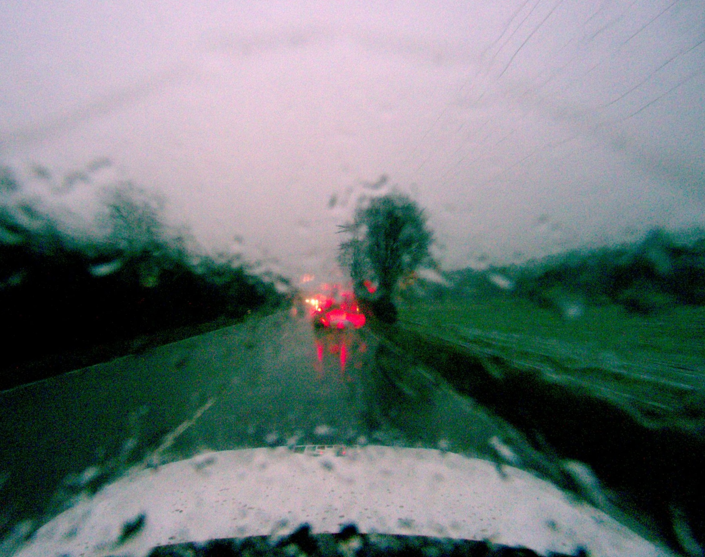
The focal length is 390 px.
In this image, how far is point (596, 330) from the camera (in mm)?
35961

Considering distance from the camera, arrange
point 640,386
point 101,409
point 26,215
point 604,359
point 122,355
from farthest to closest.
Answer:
point 604,359 → point 26,215 → point 640,386 → point 122,355 → point 101,409

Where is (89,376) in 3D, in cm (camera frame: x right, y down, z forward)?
(-547, 200, 751)

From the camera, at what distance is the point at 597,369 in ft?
52.9

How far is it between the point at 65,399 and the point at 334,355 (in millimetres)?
13201

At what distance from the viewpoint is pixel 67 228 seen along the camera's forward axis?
17.3 m

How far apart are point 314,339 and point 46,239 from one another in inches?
472

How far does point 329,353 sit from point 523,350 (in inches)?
431

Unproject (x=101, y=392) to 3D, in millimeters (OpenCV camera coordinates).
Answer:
(-4300, 1928, 6183)

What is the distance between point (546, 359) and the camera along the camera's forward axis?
734 inches

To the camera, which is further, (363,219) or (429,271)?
(363,219)

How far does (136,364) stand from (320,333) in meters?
9.75

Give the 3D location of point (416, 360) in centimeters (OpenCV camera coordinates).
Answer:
(159, 207, 992)

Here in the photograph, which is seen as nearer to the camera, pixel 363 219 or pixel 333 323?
pixel 333 323

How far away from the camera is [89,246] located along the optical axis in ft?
59.4

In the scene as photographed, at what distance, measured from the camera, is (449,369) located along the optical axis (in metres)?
8.29

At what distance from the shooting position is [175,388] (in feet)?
21.1

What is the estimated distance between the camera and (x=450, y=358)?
9.85m

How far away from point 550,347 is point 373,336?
1377 cm

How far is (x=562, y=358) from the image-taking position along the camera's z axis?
764 inches

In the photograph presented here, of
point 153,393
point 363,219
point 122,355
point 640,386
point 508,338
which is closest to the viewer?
point 153,393

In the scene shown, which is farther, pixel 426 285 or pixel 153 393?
pixel 426 285

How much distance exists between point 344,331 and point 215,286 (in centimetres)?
2870
